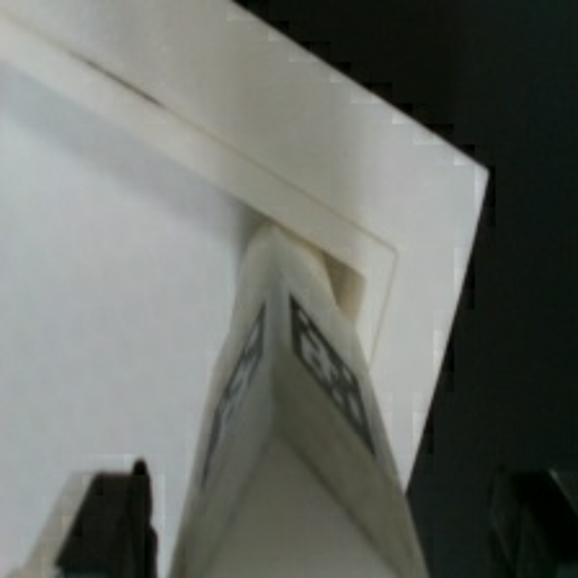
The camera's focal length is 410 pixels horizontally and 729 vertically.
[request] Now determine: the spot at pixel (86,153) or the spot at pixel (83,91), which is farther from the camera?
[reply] spot at pixel (86,153)
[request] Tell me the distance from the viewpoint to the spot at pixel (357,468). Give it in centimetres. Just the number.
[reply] 6.6
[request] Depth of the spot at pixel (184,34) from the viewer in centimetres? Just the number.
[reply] 10.6
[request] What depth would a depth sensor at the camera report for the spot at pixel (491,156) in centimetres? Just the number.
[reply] 14.4
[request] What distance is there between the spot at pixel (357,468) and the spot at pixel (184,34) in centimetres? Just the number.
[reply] 7.7
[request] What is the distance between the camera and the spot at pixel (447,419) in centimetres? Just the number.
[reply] 16.1
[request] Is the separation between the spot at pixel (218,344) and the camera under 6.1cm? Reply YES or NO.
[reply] NO.
